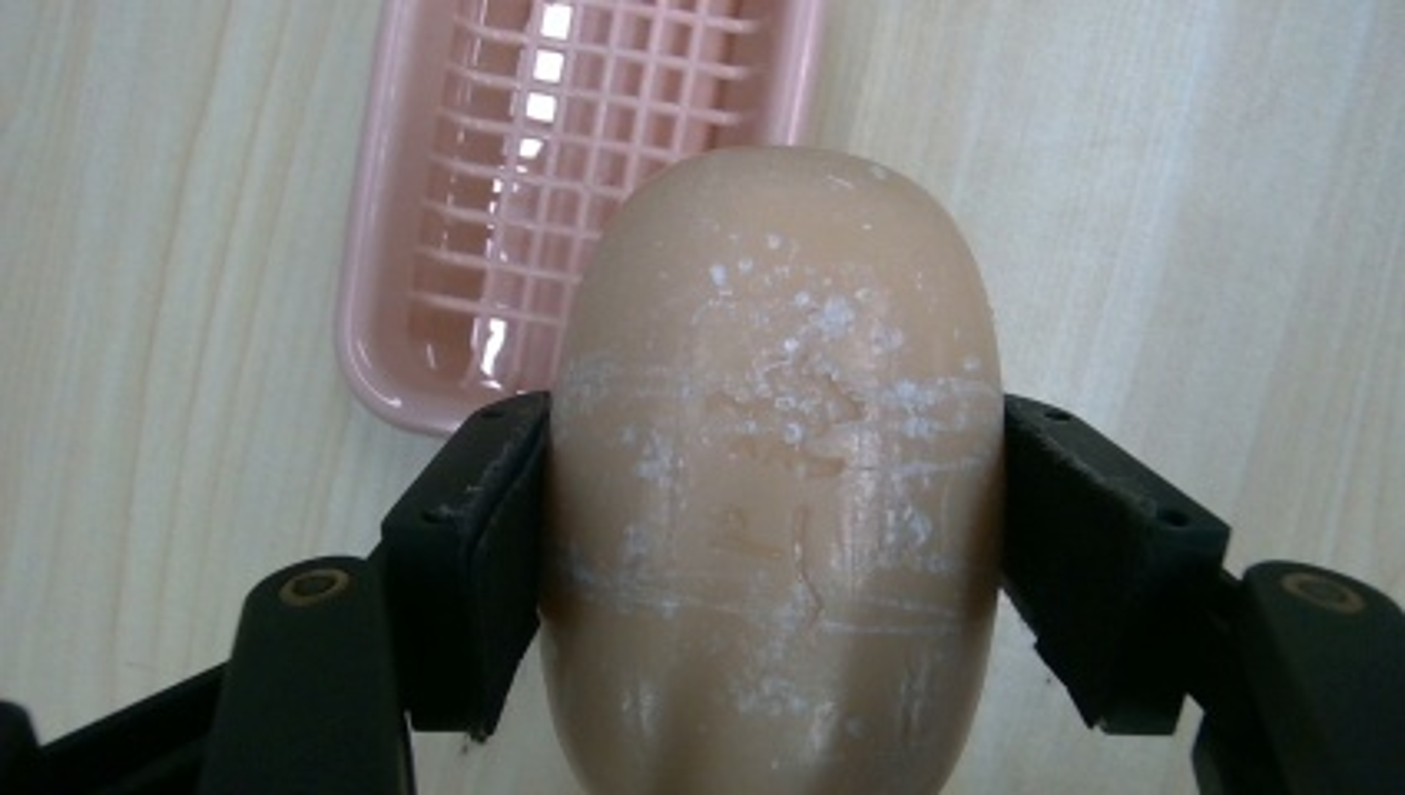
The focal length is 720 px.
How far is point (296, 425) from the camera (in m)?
0.177
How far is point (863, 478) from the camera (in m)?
0.073
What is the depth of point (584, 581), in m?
0.077
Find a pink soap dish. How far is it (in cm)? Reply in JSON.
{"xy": [545, 97], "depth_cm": 15.8}
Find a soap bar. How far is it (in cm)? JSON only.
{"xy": [773, 571], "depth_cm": 7.2}
